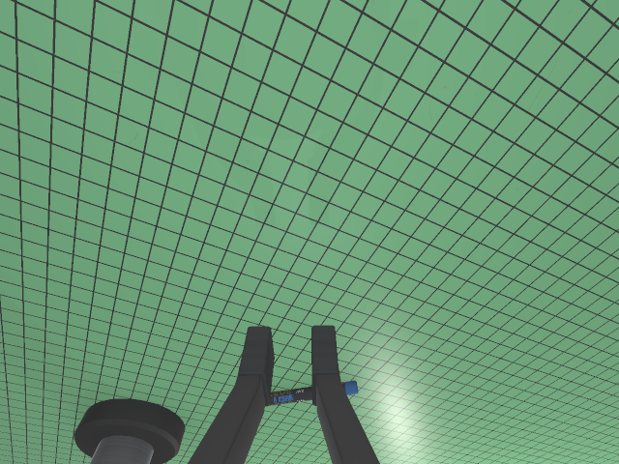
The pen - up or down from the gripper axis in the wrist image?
down
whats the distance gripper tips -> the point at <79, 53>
152 millimeters
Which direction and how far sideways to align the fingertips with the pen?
right 5 millimeters
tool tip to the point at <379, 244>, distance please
80 millimeters
